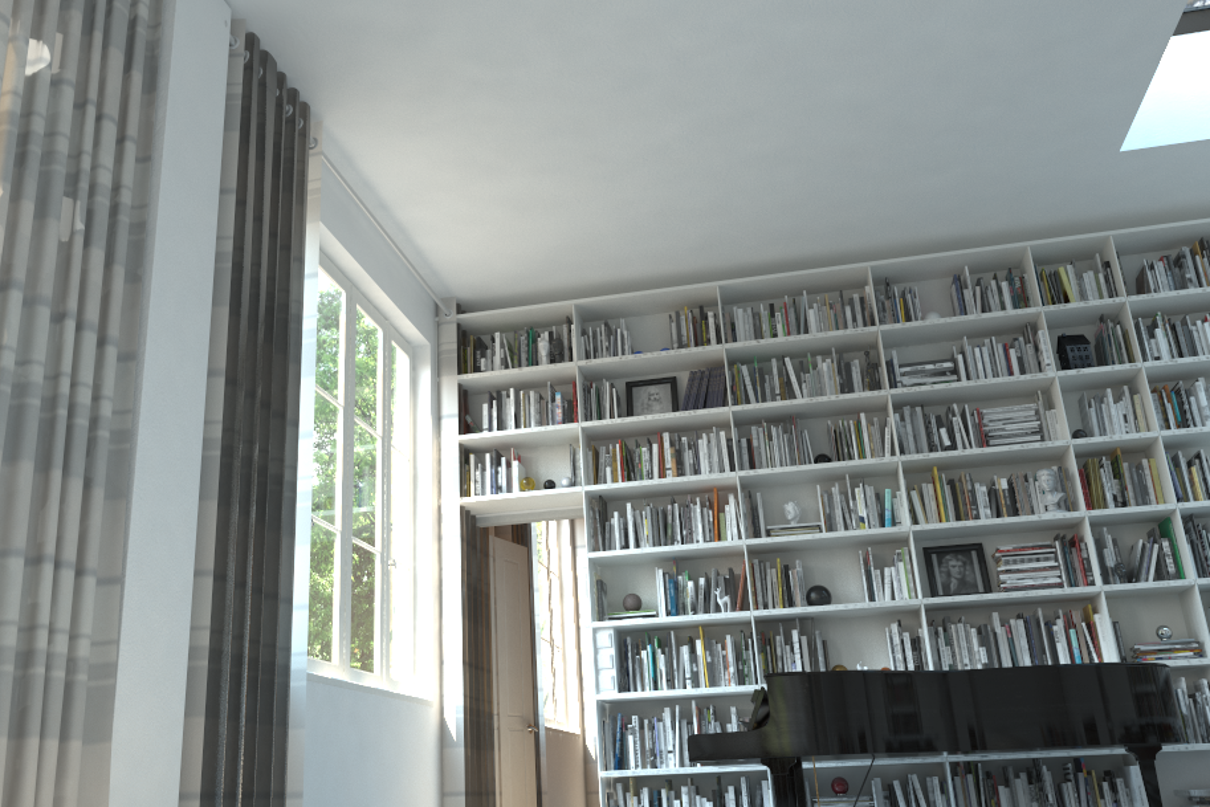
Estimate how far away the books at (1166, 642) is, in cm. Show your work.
Edge pixels: (1133, 644), (1200, 643)
Real size: about 32.4 cm
Size in pixels = sqrt((1200 - 1133)^2 + (644 - 643)^2) = 67 px
Focal length: about 1180 px
Depth = focal length * real size / size in pixels = 1180 * 32.4 / 67 = 570.6 cm
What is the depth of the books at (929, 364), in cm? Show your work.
Edge pixels: (898, 365), (954, 365)
Real size: about 31.1 cm
Size in pixels = 954 - 898 = 56 px
Depth = focal length * real size / size in pixels = 1180 * 31.1 / 56 = 655.3 cm
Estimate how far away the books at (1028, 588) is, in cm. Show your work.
Edge pixels: (999, 589), (1063, 586)
Real size: about 32.6 cm
Size in pixels = sqrt((1063 - 999)^2 + (589 - 586)^2) = 64 px
Depth = focal length * real size / size in pixels = 1180 * 32.6 / 64 = 601.1 cm
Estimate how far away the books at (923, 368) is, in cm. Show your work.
Edge pixels: (899, 372), (955, 367)
Real size: about 30.9 cm
Size in pixels = sqrt((955 - 899)^2 + (372 - 367)^2) = 56 px
Depth = focal length * real size / size in pixels = 1180 * 30.9 / 56 = 651.1 cm
